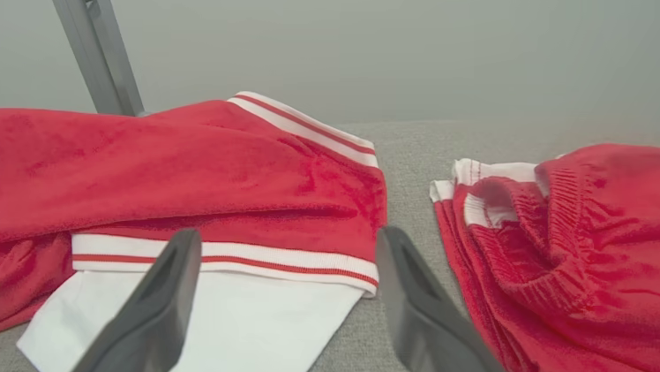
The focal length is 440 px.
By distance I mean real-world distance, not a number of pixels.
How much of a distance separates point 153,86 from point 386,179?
1.548 feet

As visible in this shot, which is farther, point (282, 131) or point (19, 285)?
point (282, 131)

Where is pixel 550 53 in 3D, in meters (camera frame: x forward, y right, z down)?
(0.617, 0.296, -0.179)

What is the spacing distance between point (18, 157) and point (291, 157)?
0.534ft

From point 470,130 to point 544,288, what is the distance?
0.215 meters

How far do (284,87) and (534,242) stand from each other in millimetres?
481

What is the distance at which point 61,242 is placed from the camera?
212 mm

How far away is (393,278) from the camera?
3.76 inches

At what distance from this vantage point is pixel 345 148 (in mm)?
266

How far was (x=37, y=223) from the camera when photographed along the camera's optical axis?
0.678 feet

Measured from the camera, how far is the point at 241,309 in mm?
208

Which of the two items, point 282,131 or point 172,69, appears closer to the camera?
point 282,131

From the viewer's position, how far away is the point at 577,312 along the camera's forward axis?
179 mm

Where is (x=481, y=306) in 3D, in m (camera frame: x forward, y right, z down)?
(0.215, 0.069, 0.056)

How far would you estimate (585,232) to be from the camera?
0.733 feet

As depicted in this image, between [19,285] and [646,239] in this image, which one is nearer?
[19,285]

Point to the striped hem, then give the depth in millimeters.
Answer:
(248, 255), 227 millimeters

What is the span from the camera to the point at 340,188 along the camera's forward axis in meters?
0.263
